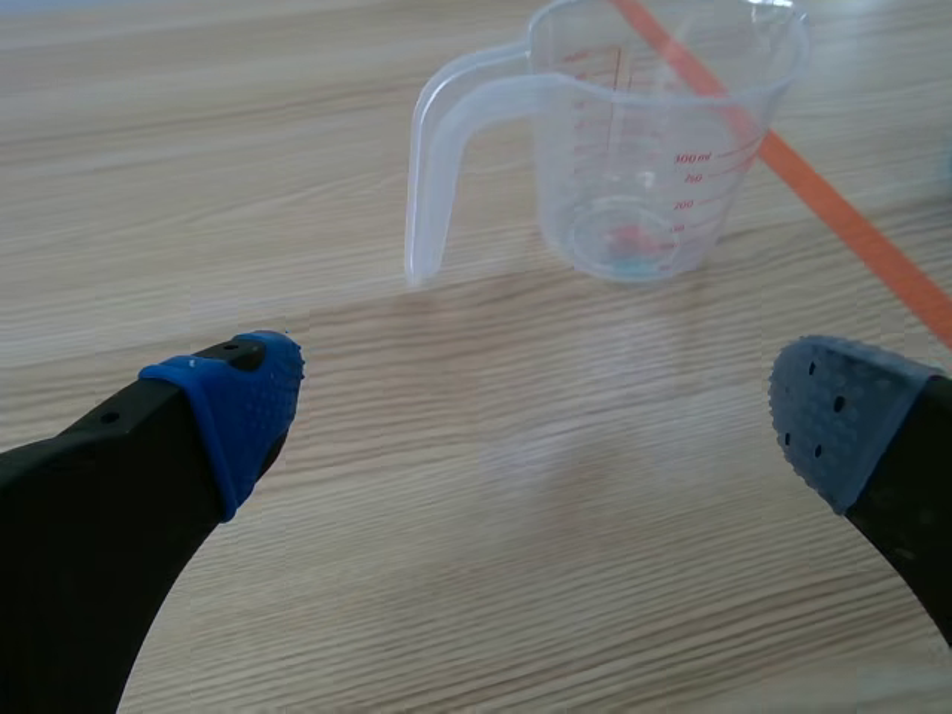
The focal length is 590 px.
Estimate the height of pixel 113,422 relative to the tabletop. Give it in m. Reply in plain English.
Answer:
It's 0.112 m up.
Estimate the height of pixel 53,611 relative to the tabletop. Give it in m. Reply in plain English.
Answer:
It's 0.112 m up.
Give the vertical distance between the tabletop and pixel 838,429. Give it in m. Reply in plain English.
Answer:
It's 0.094 m up.
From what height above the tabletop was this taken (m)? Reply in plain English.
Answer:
The camera is at 0.172 m.
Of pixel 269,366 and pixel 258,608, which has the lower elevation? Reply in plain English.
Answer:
Pixel 258,608 is lower.
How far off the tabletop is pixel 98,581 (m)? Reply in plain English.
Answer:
Its height is 0.107 m.
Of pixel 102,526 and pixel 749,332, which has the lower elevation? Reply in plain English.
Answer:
Pixel 749,332 is lower.
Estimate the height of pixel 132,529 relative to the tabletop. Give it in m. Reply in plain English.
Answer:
Its height is 0.106 m.
